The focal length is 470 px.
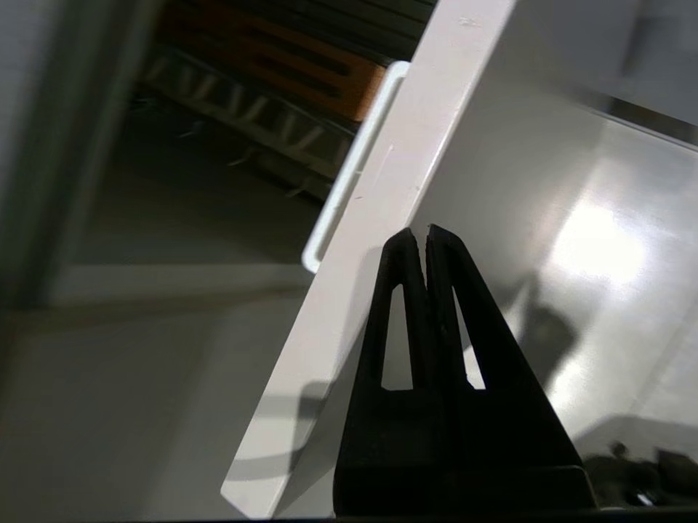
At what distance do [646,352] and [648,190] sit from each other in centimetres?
26.5

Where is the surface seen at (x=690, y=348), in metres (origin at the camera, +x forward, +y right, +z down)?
(0.699, 0.536, 0.137)

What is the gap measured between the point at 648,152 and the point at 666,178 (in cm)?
5.1

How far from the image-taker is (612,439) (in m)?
0.75

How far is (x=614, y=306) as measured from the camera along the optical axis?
2.482ft

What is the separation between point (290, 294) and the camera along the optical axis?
39.0 centimetres

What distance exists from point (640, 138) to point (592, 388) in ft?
1.39

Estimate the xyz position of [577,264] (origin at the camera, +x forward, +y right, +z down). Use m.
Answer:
(0.788, 0.393, 0.004)

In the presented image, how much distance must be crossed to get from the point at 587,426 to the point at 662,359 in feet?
0.54

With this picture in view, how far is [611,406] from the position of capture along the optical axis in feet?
2.45

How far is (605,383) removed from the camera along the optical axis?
0.75m

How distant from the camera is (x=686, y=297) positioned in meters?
0.71

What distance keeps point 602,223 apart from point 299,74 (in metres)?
0.60

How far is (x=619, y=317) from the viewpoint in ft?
2.46

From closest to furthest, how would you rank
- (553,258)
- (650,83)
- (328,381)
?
(328,381) → (650,83) → (553,258)

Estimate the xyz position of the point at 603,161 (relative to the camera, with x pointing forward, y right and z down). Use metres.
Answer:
(0.775, 0.432, -0.170)

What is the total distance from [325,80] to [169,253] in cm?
20.7

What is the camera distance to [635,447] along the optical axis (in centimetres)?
73.0

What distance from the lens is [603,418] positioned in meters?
0.75

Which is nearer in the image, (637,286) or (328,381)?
(328,381)

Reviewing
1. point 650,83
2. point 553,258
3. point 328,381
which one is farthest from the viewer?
point 553,258
